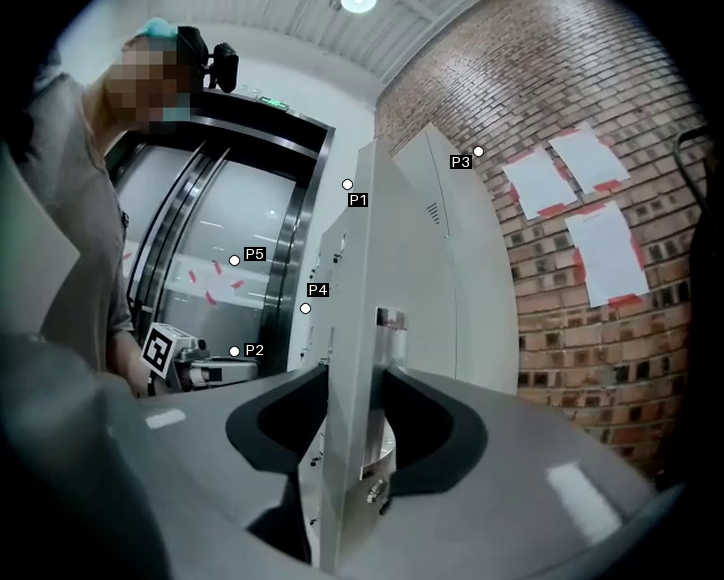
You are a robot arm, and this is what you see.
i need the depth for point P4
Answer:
~998 millimeters.
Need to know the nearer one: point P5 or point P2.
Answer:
Point P2.
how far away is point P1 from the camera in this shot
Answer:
~1525 millimeters.
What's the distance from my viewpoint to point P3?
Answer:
~681 millimeters.
